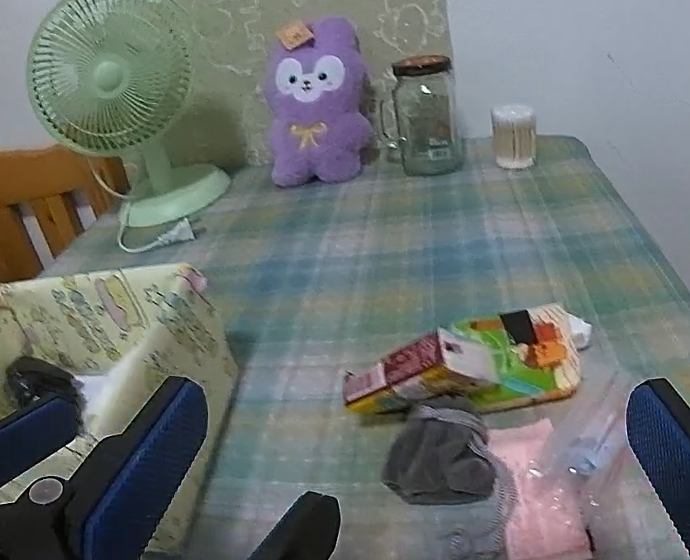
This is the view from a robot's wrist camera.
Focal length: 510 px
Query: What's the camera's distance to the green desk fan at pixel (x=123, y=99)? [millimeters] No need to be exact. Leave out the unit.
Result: 527
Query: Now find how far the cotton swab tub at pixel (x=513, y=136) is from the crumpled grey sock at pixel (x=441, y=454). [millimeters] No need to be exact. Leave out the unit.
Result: 446
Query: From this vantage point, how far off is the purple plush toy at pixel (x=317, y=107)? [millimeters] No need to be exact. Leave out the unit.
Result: 611
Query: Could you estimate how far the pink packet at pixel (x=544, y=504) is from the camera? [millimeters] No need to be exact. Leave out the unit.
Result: 224
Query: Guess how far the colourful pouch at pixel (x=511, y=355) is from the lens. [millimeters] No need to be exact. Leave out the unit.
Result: 285
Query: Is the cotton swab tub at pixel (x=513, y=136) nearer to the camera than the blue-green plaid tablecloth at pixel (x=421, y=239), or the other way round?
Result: blue-green plaid tablecloth
